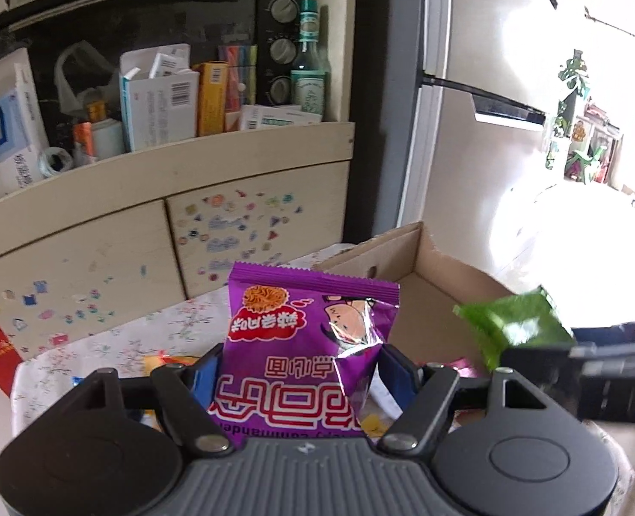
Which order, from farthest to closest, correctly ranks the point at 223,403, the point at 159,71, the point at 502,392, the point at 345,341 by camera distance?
1. the point at 159,71
2. the point at 345,341
3. the point at 223,403
4. the point at 502,392

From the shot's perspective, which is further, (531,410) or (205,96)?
(205,96)

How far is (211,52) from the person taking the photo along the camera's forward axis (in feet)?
1.103

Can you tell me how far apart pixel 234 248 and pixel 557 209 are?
8.362ft

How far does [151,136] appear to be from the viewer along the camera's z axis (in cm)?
28.7

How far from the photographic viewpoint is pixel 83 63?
9.98 inches

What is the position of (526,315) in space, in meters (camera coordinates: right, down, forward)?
(0.120, 0.031, 0.151)

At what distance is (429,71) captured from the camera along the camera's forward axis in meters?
0.369

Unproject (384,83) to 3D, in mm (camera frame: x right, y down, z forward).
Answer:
(109, -278, 446)

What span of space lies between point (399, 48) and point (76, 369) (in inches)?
24.49

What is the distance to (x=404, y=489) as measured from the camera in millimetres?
44

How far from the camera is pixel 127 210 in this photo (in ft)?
0.984

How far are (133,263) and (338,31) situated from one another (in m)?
0.406

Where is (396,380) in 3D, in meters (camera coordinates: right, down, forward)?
(0.030, 0.047, 0.113)

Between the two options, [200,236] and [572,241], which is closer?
[200,236]

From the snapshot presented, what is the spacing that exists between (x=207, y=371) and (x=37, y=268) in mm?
308

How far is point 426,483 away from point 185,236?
36.7 centimetres

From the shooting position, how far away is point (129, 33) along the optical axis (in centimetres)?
26.8

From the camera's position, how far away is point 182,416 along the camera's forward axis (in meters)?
0.065

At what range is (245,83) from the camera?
0.383 meters

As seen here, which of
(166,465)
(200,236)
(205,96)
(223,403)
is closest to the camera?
(166,465)

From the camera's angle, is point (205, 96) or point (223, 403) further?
point (205, 96)

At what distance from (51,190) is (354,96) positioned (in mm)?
473
